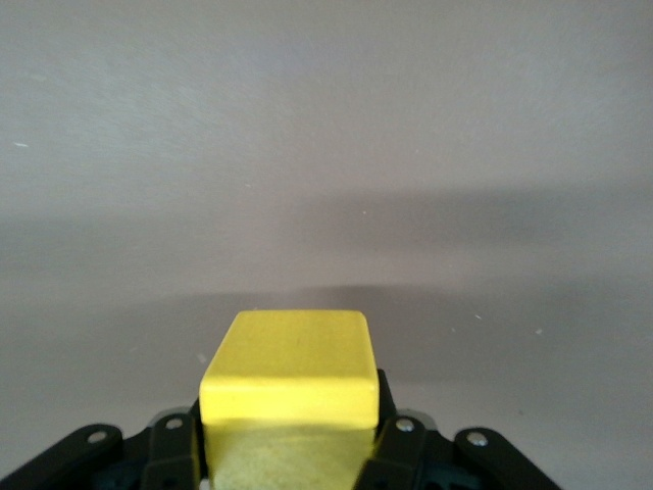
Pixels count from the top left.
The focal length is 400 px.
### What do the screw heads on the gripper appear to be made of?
Metal.

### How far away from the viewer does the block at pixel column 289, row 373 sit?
Around 11.5 cm

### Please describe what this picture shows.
A yellow block with rounded edges is positioned between the black jaws of a gripper, in front of a plain grey surface with faint shadows and small specks.

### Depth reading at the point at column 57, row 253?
Around 21.3 cm

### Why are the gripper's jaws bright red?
They are black, not red.

